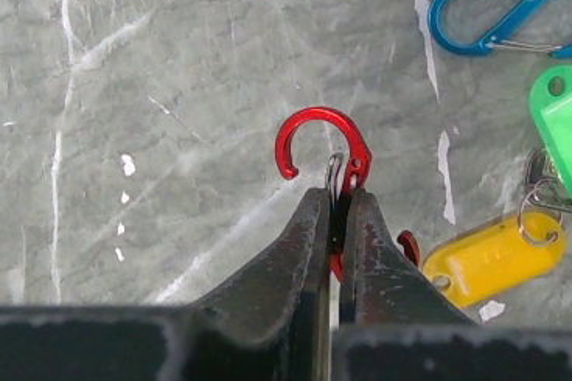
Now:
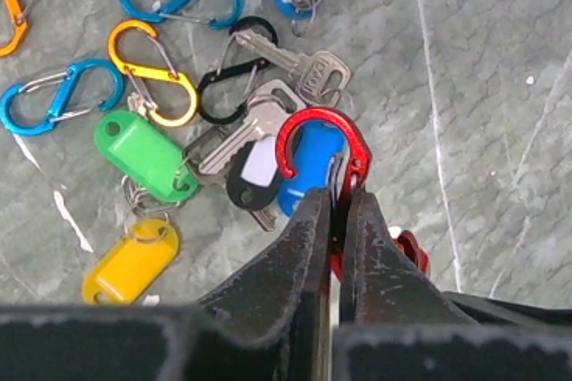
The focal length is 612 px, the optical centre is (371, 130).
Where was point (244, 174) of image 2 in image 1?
out of view
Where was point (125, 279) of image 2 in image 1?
[479, 272]
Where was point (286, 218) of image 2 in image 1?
out of view
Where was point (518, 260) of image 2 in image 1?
out of view
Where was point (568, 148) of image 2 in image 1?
out of view
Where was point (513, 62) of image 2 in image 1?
out of view
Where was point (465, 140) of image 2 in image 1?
out of view
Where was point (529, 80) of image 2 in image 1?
out of view
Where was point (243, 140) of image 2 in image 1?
out of view
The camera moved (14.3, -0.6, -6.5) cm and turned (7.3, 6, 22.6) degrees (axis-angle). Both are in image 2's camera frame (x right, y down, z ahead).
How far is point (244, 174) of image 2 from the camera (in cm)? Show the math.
In image 1: out of view, so can't triangulate
Depth: about 26.3 cm
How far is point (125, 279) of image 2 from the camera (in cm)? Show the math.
In image 1: (479, 272)
Lens distortion: small
Corrected for the turn = (479, 272) rotated by (-7.3, -6, -22.6) degrees = (480, 310)
Shift in x = 480 - 125 = 355 px
Pixels from centre = 480 - 371 = 109 px
Depth = (focal length * move right - pixels from centre * move ahead) / shift = (612 * 14.3 - 109 * (-6.5)) / 355 = (8751.6 - (-708.5)) / 355 = 9460.1 / 355 = 26.6 cm
